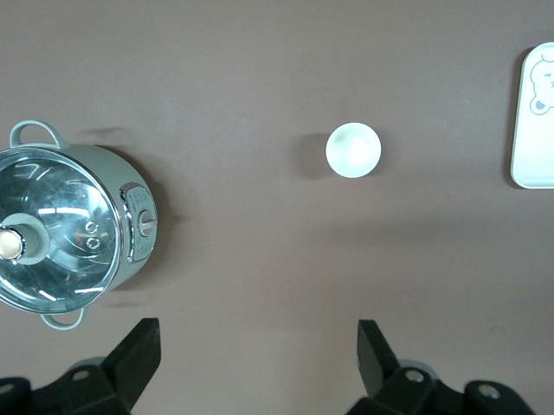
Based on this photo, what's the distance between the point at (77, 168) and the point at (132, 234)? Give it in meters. Approximately 0.114 m.
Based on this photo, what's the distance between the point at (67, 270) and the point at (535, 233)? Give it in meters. Approximately 0.763 m.
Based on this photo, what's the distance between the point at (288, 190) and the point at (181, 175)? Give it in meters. Approximately 0.185 m.
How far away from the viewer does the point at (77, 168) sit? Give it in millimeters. Roughly 447 mm.
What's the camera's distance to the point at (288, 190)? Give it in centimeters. Roughly 57.0 cm from the viewpoint.
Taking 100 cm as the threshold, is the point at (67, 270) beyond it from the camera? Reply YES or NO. NO
